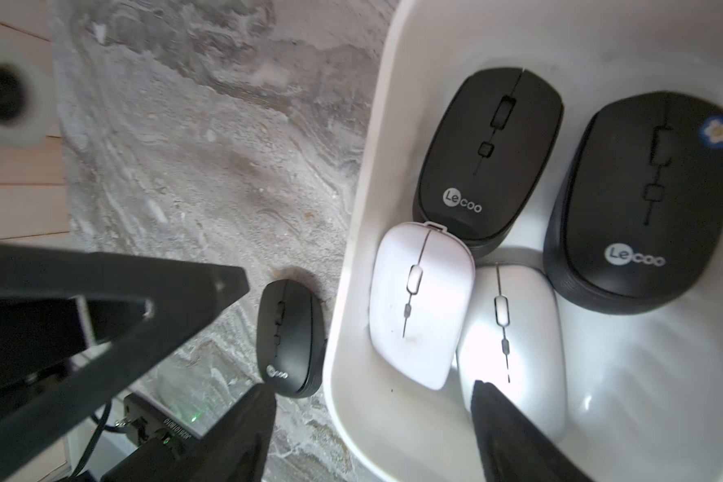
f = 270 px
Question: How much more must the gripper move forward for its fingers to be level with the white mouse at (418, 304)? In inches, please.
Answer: Estimated 2.3 in.

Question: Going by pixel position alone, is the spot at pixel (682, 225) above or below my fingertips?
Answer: In the frame, the spot at pixel (682, 225) is above the fingertips.

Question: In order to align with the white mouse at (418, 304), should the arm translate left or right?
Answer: I'd say right.

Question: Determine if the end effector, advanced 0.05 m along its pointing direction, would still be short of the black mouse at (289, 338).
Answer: yes

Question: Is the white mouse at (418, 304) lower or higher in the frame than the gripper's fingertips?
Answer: The white mouse at (418, 304) is higher in the frame.

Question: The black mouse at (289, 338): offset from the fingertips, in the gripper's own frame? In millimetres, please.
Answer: It's 69 mm to the left, 72 mm down and 98 mm forward in the gripper's frame.

